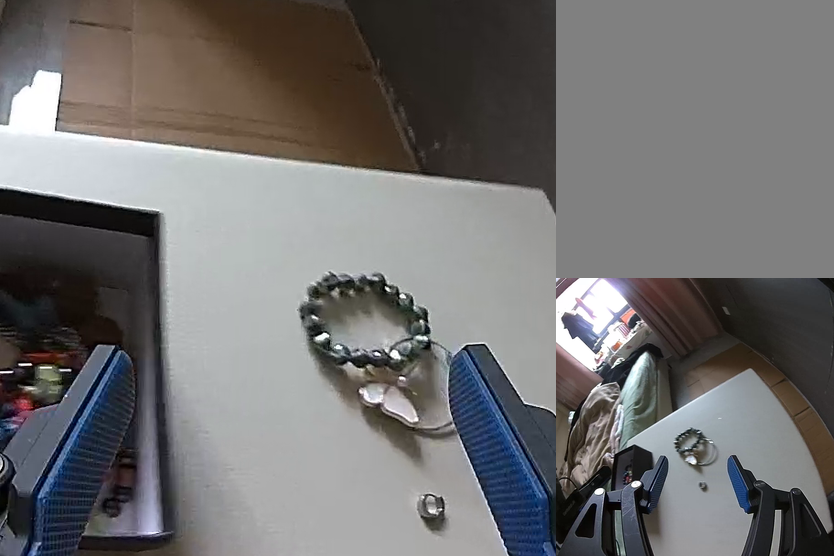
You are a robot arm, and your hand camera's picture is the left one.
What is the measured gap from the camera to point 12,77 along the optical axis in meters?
0.832

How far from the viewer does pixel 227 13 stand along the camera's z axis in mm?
1122

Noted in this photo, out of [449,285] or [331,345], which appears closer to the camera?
[331,345]

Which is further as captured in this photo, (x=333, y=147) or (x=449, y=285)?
(x=333, y=147)

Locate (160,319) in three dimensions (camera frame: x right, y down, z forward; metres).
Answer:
(-0.037, 0.014, 0.178)

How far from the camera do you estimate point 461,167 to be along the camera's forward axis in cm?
96.5

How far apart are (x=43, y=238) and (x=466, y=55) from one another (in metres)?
0.939

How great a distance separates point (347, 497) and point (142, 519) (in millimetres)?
93

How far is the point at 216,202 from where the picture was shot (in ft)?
0.937

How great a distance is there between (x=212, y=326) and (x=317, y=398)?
5.7 centimetres

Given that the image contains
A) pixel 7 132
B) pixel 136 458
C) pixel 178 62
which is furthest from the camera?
pixel 178 62

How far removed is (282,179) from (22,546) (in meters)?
0.262

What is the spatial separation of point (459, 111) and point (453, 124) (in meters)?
0.029

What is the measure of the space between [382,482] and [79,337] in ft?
0.471

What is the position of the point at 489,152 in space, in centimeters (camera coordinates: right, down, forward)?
(36.1, -20.8, 89.4)

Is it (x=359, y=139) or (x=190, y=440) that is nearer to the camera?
(x=190, y=440)

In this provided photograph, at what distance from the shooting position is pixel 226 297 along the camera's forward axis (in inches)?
10.22

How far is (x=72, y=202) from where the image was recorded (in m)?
0.187

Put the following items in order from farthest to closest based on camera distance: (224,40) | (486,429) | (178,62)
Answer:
(224,40) > (178,62) > (486,429)

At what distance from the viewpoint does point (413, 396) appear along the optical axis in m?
0.266

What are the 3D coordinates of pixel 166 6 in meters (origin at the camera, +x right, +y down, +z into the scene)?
(-0.240, -0.565, 1.067)

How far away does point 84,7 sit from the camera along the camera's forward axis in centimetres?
97.9

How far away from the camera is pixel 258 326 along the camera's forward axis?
25.8 cm
